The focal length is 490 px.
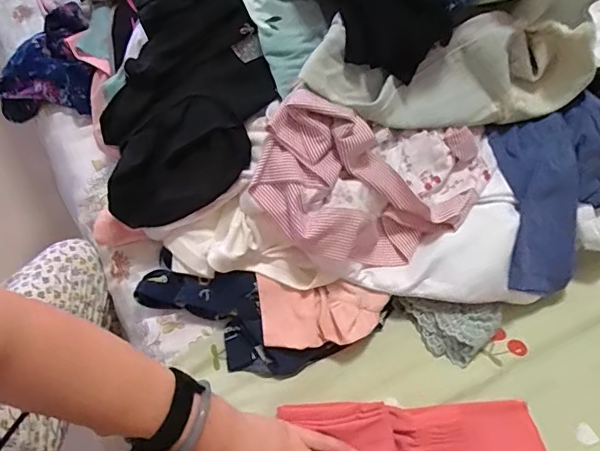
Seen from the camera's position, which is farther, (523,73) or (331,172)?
(523,73)

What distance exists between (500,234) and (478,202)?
4.3 cm

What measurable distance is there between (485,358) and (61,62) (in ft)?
2.20

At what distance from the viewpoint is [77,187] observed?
2.161ft

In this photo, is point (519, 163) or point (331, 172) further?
point (519, 163)

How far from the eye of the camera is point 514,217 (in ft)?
1.81

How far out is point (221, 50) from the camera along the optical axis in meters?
0.51

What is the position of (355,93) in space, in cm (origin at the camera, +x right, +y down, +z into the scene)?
(5.5, -13.7, 51.4)

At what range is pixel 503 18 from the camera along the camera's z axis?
557mm

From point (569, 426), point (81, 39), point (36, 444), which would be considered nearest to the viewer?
point (36, 444)

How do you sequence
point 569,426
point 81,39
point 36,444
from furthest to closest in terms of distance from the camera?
point 81,39, point 569,426, point 36,444

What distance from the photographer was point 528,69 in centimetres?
57.7

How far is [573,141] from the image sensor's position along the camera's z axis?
1.866 ft

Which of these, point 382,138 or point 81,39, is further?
point 81,39

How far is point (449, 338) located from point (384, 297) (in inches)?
3.16

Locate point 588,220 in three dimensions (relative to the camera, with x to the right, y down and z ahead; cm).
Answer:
(30.9, -0.7, 58.0)

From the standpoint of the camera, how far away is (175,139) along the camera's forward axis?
526 mm

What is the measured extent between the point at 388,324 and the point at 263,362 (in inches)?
5.89

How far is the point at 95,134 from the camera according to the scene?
644 mm

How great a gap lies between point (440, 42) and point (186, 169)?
0.31 m

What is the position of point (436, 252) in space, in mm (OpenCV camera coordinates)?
(143, 29, 550)

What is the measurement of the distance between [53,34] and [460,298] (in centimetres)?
65.5

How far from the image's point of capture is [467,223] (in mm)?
554
